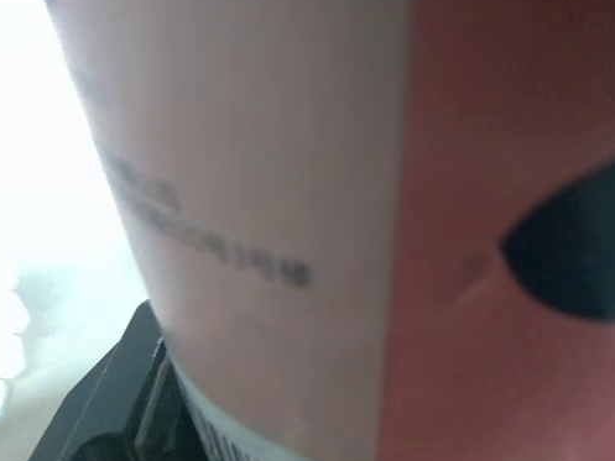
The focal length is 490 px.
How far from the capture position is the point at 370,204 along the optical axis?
4.0 centimetres

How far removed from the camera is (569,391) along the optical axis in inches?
1.87

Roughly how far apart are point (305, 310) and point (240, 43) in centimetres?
2.4

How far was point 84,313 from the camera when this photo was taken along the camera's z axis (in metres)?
0.145

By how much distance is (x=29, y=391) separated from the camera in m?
0.121

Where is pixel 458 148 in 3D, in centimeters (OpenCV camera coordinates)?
(1.2, -0.6, 3.7)

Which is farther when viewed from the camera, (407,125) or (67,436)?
(67,436)

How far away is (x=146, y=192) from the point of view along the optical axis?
1.93 inches

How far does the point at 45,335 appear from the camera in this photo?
0.449 ft

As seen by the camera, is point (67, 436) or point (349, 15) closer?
point (349, 15)

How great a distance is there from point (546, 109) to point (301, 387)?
36 millimetres

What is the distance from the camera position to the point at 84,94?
50 mm

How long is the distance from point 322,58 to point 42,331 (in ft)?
0.436

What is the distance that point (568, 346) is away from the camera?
4.5cm

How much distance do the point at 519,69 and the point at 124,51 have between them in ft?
0.105

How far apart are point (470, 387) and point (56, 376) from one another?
114mm

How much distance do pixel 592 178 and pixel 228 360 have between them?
4.1 cm

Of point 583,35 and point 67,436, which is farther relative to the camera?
point 67,436

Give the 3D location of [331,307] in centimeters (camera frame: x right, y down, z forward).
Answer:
(0.2, 0.7, 4.6)

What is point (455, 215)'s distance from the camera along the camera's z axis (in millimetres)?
40

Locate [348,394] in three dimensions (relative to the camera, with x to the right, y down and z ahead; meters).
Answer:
(0.004, 0.017, 0.050)
